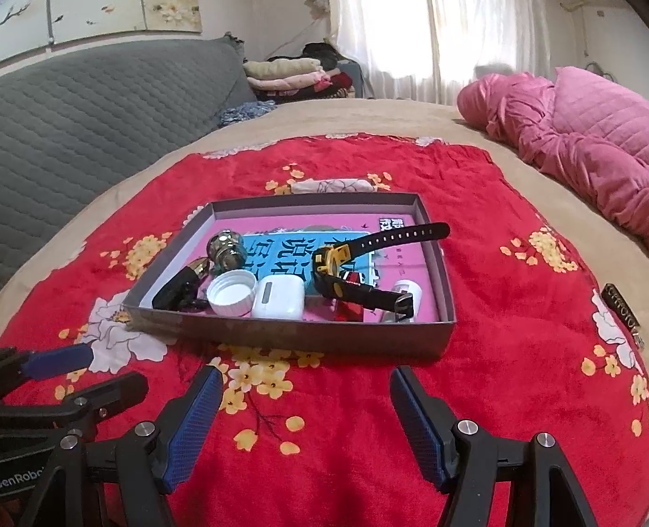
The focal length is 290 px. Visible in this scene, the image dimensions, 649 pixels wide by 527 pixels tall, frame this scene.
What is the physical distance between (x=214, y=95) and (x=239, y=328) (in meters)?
1.495

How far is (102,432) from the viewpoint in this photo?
5.99 inches

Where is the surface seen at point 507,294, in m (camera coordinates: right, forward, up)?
(0.188, 0.250, -0.026)

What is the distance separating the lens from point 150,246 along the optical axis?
1.235 feet

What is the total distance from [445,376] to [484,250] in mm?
181

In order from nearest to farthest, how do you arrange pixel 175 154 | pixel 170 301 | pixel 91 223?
pixel 170 301 < pixel 91 223 < pixel 175 154

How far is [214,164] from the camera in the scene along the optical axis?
65.3 centimetres

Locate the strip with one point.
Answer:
(623, 308)

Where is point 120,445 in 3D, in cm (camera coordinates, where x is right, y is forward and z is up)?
(-5.7, 5.3, -5.0)

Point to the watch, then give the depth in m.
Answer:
(325, 268), 0.235 m

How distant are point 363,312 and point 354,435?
0.100 metres

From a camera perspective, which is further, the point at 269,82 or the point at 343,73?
the point at 343,73

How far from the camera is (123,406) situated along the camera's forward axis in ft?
0.345

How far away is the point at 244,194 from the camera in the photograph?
474 millimetres

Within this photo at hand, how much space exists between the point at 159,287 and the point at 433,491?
0.323 metres

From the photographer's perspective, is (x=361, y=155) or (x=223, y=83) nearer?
(x=361, y=155)

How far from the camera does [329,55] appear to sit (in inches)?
82.24

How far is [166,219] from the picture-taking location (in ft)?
1.442

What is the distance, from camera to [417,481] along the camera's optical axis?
12.8cm
